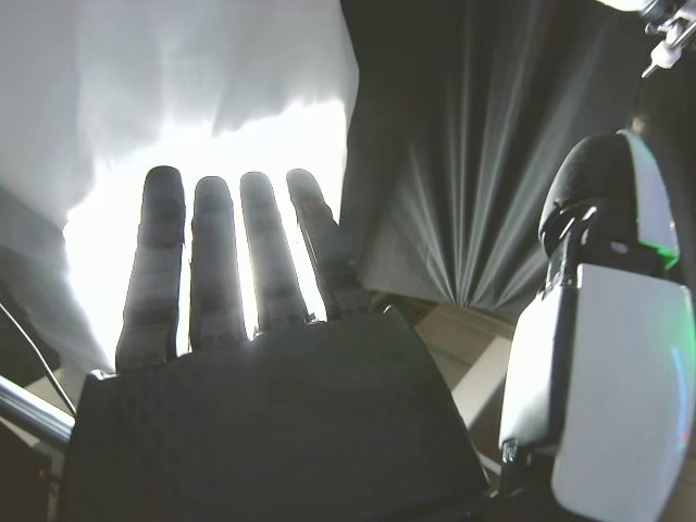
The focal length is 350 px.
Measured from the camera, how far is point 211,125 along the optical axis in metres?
0.509

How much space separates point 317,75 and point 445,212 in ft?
1.898

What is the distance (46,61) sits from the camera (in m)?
0.319

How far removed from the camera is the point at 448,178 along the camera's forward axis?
106.9 cm

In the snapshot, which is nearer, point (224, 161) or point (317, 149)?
point (224, 161)

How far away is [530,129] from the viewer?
0.954 meters

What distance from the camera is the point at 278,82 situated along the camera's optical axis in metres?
0.605

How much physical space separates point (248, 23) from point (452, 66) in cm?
72.5

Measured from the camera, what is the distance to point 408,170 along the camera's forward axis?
3.686ft

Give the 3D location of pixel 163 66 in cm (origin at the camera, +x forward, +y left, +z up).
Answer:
(41.5, 23.3, 25.4)

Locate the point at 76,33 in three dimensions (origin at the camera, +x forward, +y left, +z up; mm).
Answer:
(331, 278, 242)

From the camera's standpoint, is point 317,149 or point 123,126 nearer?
point 123,126

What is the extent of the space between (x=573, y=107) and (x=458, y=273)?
1.825 feet

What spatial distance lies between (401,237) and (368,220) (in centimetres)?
14.0

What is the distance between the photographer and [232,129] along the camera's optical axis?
0.548 m

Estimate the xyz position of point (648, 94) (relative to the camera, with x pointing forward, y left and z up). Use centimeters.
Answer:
(83.3, -75.5, 45.1)

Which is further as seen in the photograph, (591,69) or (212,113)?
(591,69)

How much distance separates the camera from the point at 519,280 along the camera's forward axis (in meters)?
1.026

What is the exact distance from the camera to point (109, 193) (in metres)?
0.412

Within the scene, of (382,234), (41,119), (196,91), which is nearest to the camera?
(41,119)

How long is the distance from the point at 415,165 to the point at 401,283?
40.0cm

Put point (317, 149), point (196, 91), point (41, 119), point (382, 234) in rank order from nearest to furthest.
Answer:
point (41, 119) → point (196, 91) → point (317, 149) → point (382, 234)

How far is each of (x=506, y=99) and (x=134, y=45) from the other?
942 mm
